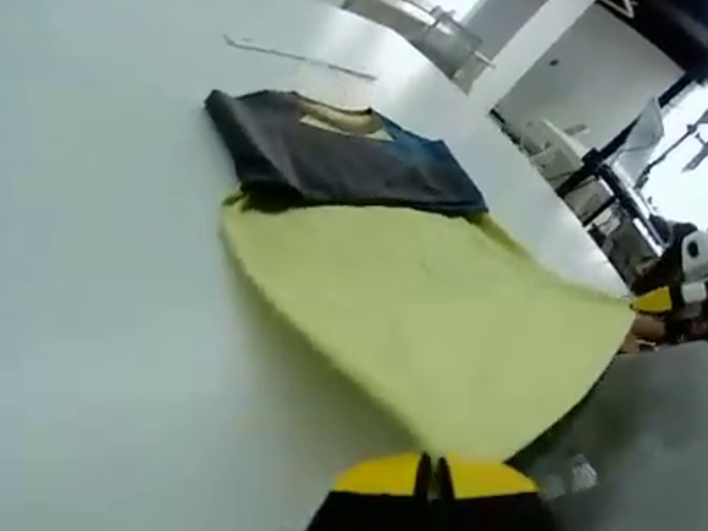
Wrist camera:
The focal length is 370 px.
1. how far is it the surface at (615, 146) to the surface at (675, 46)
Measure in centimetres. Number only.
448.9
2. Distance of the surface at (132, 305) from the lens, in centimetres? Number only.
18.5
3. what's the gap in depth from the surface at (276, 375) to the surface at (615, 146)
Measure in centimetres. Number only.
66.6
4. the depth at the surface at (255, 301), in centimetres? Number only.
22.8
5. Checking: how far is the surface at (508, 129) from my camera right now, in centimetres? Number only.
462.0
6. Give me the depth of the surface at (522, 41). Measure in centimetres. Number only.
359.9
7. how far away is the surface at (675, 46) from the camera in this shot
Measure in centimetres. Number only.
275.7
